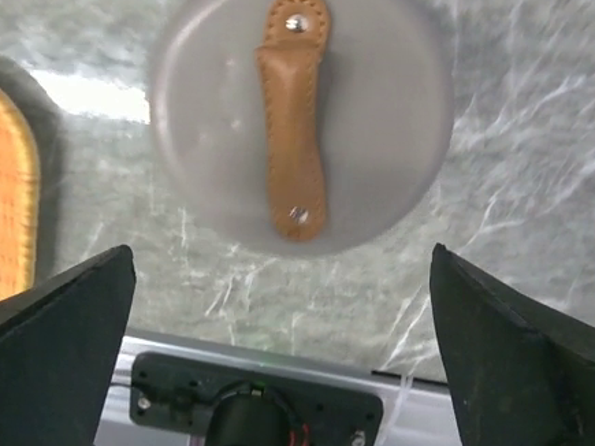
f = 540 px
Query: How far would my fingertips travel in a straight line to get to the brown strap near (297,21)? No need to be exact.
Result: About 3 inches
